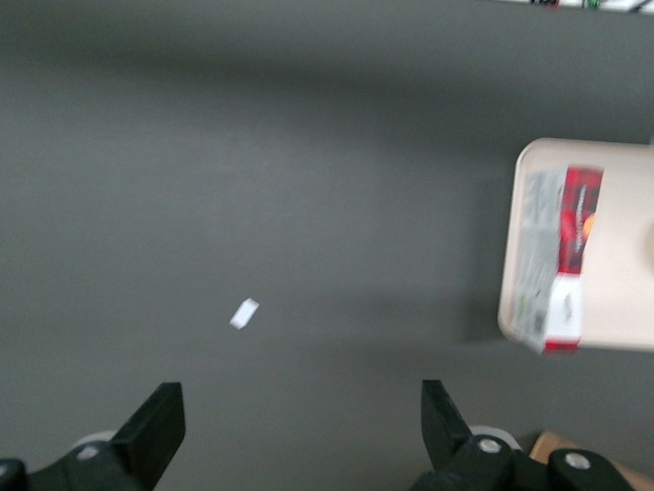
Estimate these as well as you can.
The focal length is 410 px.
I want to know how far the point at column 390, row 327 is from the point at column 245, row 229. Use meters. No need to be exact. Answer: 0.24
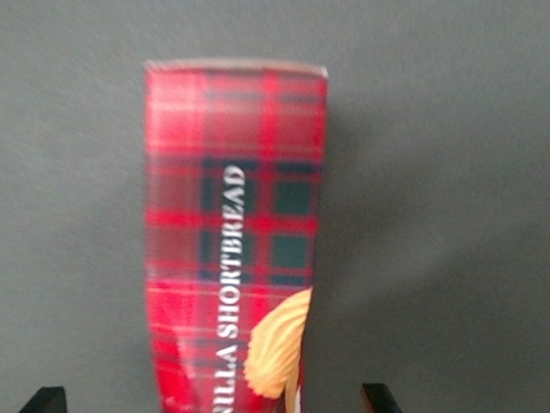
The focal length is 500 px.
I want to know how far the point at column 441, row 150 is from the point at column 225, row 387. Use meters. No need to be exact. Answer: 0.14
